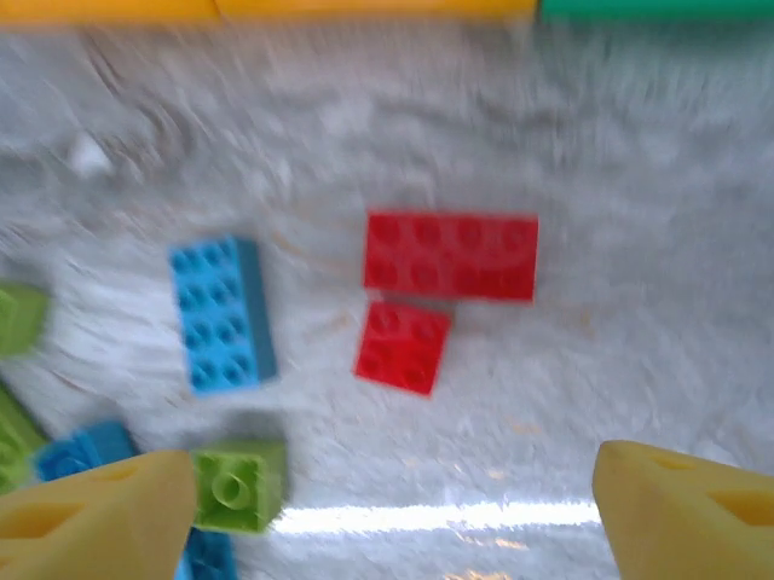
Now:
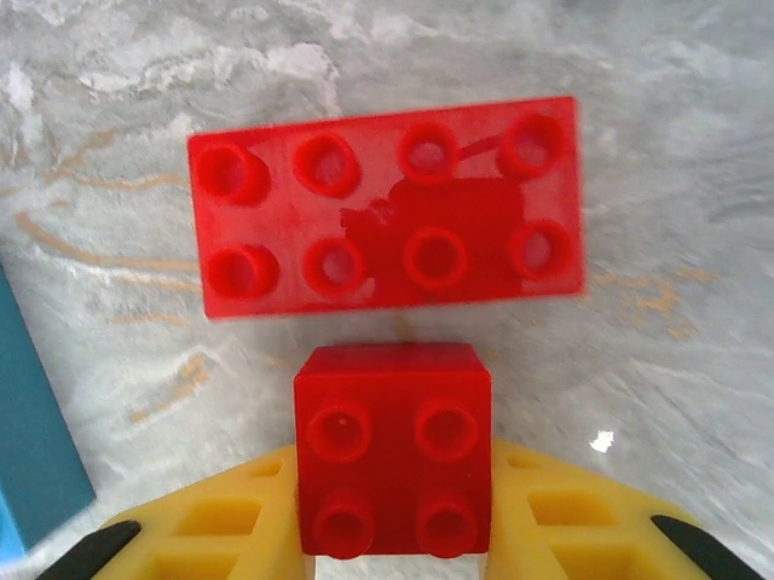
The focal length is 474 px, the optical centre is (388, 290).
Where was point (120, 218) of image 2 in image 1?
[319, 239]
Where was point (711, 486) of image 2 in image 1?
[597, 421]
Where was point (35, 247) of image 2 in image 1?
[276, 247]
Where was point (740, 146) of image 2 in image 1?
[630, 249]
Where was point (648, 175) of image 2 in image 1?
[582, 256]
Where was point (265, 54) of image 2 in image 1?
[403, 173]
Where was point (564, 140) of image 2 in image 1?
[530, 237]
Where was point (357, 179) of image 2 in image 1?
[439, 240]
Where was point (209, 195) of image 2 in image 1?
[374, 237]
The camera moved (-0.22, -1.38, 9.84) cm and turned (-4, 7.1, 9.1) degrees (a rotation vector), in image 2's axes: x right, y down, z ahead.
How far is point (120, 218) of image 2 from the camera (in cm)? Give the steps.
Same point in image 1: (319, 239)
Lens distortion: small
Without the rotation = (319, 239) rotated by (4, -7.1, -9.1) degrees = (247, 220)
Shift in x = 247 − 120 = 127 px
Pixels from centre = 247 − 388 = -141 px
Depth = (focal length × move right − pixels from centre × move ahead) / shift = (474 × (-0.22) − (-141) × 9.84) / 127 = (-104.28 − (-1387.44)) / 127 = 1283.16 / 127 = 10.1 cm
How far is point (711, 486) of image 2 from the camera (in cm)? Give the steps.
Same point in image 1: (597, 421)
Lens distortion: small
Without the rotation = (597, 421) rotated by (4, -7.1, -9.1) degrees = (542, 353)
Shift in x = 542 − 711 = -169 px
Pixels from centre = 542 − 388 = 154 px
Depth = (focal length × move right − pixels from centre × move ahead) / shift = (474 × (-0.22) − 154 × 9.84) / (-169) = (-104.28 − 1515.36) / (-169) = -1619.64 / (-169) = 9.6 cm
